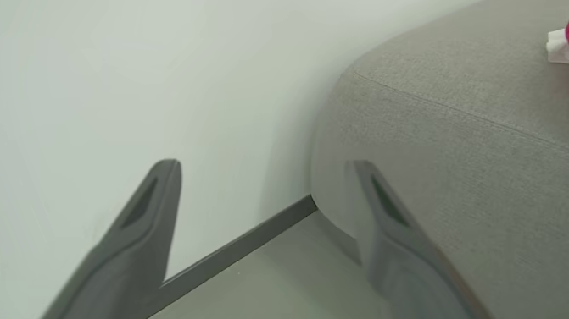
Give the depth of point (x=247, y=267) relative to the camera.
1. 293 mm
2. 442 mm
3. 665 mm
3. 665 mm
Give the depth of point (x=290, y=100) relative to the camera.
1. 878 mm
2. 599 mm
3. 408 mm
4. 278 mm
2. 599 mm
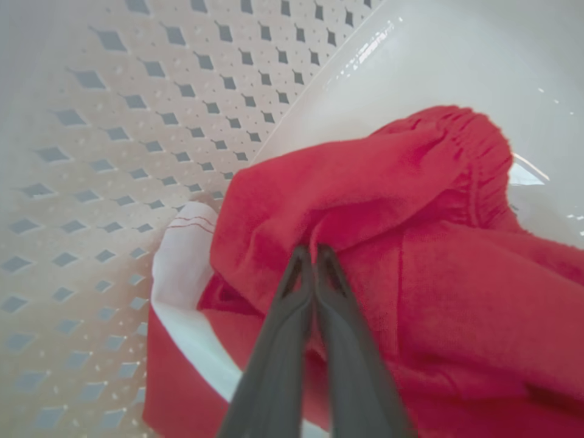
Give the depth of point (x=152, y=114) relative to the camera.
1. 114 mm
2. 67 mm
1. 114 mm
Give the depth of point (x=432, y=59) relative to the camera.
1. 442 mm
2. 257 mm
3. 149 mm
3. 149 mm
